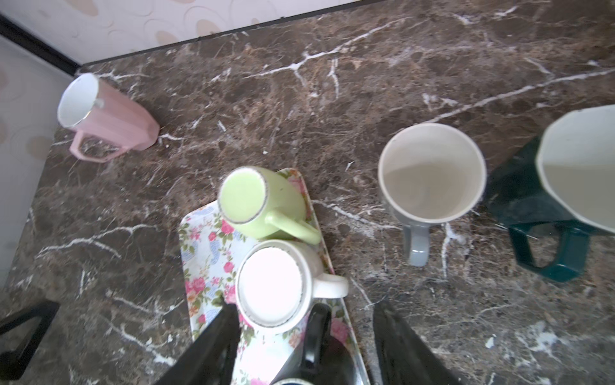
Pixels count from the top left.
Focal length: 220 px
Q: Would a rule saying the gripper must be to the left of the dark green mug @ (x=554, y=185), in the camera's view, be satisfied?
A: yes
Q: Coming at the pale green mug @ (x=261, y=205) from the side opposite the gripper: is that from the right or left in the image?
A: left
Q: From the camera's view, would pushing the white mug @ (x=282, y=277) on its right side make it slide toward the dark green mug @ (x=554, y=185)?
A: no
Q: To drag a selection box from the center of the pale green mug @ (x=261, y=205) to the center of the white mug @ (x=282, y=277) in top-origin pixel coordinates, would the y displacement be positive or negative?
A: positive
